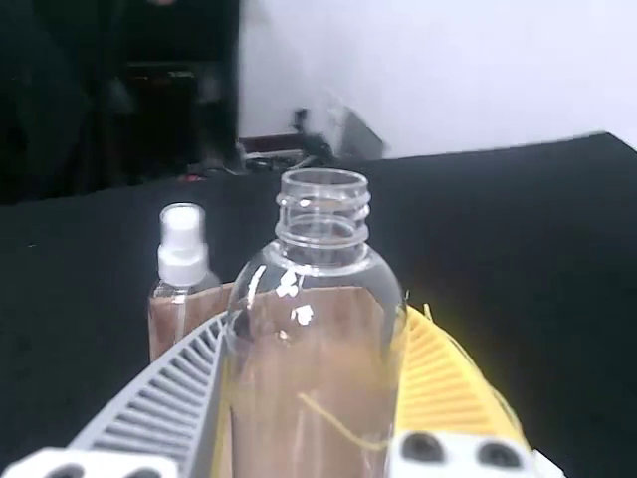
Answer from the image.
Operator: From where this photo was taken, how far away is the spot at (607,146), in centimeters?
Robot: 58.3
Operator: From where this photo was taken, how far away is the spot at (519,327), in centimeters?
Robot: 38.0
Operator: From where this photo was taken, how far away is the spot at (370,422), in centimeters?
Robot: 10.1
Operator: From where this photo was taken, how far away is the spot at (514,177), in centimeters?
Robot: 55.9
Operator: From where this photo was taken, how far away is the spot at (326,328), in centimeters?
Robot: 9.7
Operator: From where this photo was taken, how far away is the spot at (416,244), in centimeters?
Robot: 45.1
